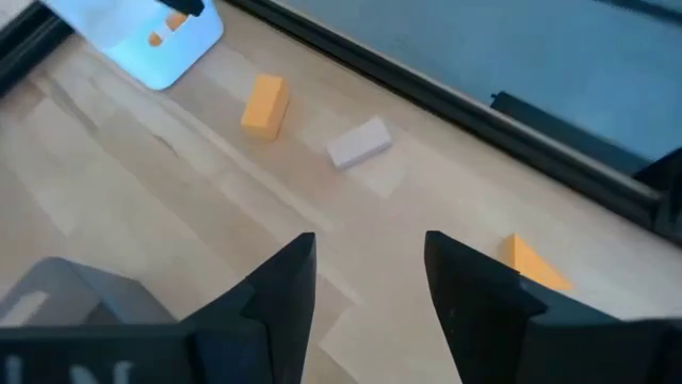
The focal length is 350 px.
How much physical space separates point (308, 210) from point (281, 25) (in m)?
0.235

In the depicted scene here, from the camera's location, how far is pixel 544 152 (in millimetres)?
310

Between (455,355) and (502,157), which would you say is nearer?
(455,355)

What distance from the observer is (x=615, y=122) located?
1.133 meters

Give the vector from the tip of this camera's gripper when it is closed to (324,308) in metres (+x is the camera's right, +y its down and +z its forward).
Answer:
(-0.024, 0.085, 0.194)

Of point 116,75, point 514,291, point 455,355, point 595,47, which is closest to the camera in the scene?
point 514,291

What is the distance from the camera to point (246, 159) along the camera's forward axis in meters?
0.368

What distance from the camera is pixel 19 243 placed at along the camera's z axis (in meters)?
0.378

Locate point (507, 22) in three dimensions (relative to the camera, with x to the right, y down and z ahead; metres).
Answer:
(0.657, -0.660, 1.326)

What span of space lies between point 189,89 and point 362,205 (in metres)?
0.261

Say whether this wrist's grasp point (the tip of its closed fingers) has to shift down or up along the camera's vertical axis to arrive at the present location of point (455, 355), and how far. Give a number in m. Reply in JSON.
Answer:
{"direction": "down", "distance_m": 0.023}

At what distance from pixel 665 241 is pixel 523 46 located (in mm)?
1241

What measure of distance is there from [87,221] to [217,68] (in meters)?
0.228

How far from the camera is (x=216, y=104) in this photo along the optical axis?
1.313 ft

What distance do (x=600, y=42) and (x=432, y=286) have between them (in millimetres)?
1587

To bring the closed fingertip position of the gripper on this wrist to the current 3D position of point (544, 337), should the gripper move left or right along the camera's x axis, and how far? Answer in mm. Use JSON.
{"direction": "right", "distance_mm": 21}

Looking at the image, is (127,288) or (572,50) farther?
(572,50)

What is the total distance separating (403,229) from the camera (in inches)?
12.44

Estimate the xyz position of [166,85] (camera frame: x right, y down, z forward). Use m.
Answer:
(-0.211, -0.130, 0.416)

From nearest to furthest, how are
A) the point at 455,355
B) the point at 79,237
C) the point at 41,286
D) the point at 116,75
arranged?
1. the point at 455,355
2. the point at 41,286
3. the point at 79,237
4. the point at 116,75

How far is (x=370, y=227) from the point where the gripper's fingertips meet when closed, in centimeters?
21.4

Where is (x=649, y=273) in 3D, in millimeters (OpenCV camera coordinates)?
(249, 65, 272)

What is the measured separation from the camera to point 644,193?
0.279m

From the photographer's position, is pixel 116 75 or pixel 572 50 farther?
pixel 572 50

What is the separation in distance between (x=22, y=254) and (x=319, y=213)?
0.334 m

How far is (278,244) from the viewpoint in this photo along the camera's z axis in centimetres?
33.0

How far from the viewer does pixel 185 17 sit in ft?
1.258
